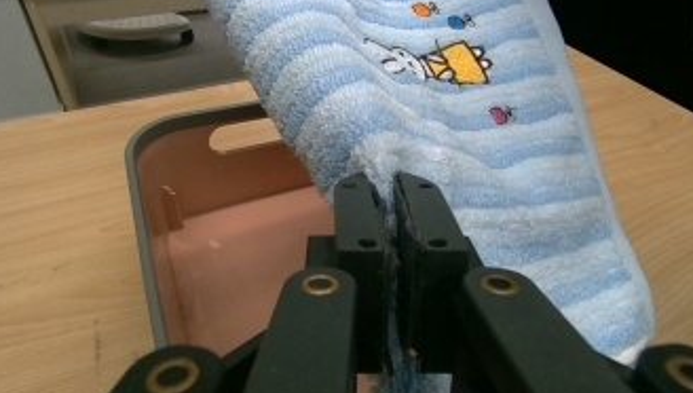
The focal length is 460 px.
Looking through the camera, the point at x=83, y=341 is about 27.6 centimetres away.
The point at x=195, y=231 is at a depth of 34.3 centimetres.
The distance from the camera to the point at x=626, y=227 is 39.0 centimetres.
